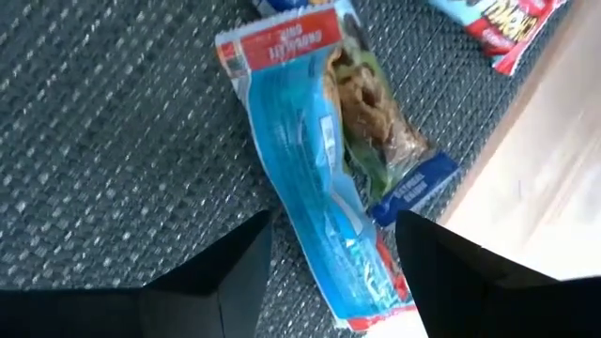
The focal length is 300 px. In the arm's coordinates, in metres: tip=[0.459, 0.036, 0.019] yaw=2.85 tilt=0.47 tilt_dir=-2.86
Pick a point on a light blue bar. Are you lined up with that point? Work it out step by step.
Light blue bar: at (300, 161)
Where the gripper would land: (327, 217)
Gap right in the picture ≈ -0.012 m
Gap up in the picture ≈ 0.022 m
Picture right, in the arm's axes = (cos(yaw), sin(yaw)) = (cos(2.85), sin(2.85)) = (-0.958, 0.287)
Picture up, in the arm's axes = (-sin(yaw), cos(yaw)) = (-0.287, -0.958)
Move = gap right × picture right + gap up × picture up = -0.012 × (-0.958, 0.287) + 0.022 × (-0.287, -0.958) = (0.005, -0.025) m
New position = tip + move = (0.459, 0.036) + (0.005, -0.025) = (0.464, 0.011) m
Length of the move = √(0.005² + (-0.025)²) = 0.025 m
Lined up (within 0.02 m)? 0.025 ≥ 0.02, so no
